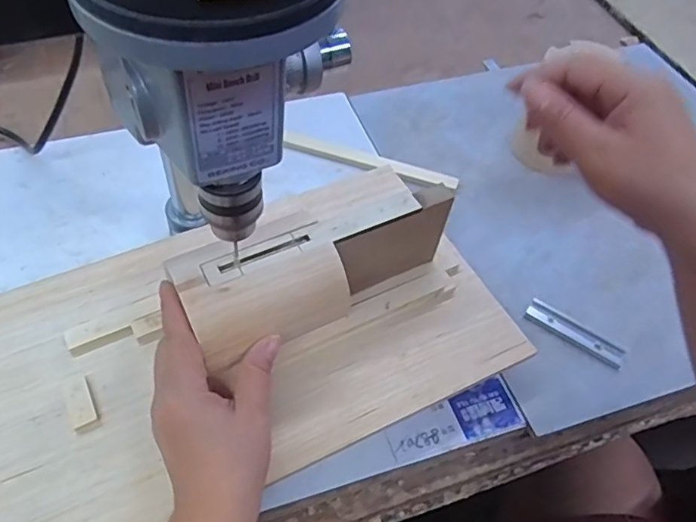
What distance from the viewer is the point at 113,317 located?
1.271ft

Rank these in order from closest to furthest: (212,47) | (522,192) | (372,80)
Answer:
1. (212,47)
2. (522,192)
3. (372,80)

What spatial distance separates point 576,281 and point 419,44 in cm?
36.6

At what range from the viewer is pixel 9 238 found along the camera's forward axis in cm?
45.6

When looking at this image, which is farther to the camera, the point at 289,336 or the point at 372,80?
the point at 372,80

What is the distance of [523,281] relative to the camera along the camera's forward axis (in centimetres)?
49.2

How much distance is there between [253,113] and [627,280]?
1.273 feet

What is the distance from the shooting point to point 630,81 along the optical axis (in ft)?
0.928

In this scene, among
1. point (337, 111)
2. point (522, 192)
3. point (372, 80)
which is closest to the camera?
point (522, 192)

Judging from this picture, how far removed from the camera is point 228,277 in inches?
12.74

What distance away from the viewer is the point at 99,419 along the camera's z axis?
347 millimetres

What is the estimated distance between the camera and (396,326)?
1.348 feet

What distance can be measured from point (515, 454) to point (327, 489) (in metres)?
0.145

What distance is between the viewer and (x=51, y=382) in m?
0.355

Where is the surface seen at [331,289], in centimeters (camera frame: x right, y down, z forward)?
(-1.1, 1.8, 34.7)

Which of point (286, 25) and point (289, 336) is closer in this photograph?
point (286, 25)

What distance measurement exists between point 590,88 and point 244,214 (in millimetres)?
190

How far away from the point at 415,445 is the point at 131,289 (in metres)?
0.238

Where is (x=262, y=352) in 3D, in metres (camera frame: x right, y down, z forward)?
(-0.051, 0.055, 0.327)

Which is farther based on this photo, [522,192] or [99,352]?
[522,192]

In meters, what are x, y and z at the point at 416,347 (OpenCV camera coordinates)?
(0.049, 0.063, 0.404)

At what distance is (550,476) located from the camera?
522mm

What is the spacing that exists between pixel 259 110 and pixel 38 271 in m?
0.323
